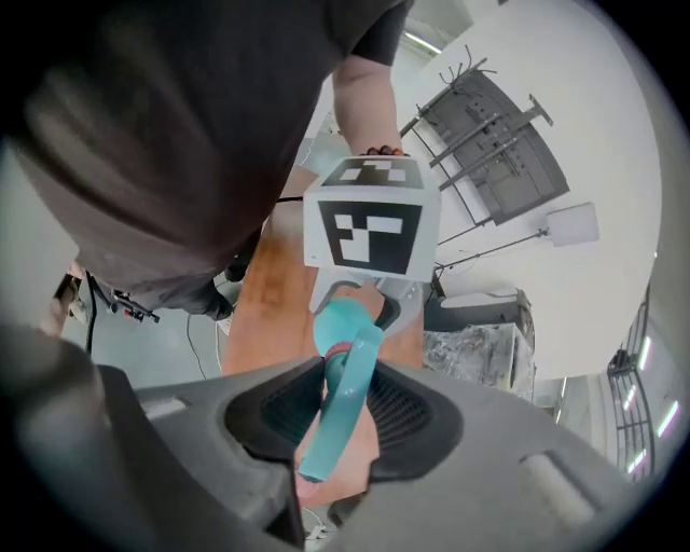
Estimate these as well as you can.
how far apart the surface at <311, 229> and the surface at <308, 195>
Measure in m. Number only.
=> 0.021
Give the depth of the surface at <432, 149> relative to the camera. Measure in m. Number only.
=> 1.143
Is the surface at <311, 229> more distant from the camera than 0.039 m?
=> Yep
Which one is more distant from the lens: the surface at <308, 217> or the surface at <385, 283>?
=> surface at <385, 283>
Looking at this photo, what's the depth of the surface at <257, 319>? Measure in m. Number only.
=> 0.308
Is the surface at <308, 195> less than 0.15 m out from the lens?
=> Yep
I'd like the distance from the camera to the surface at <435, 346>. Measure in m. Number only.
=> 0.687
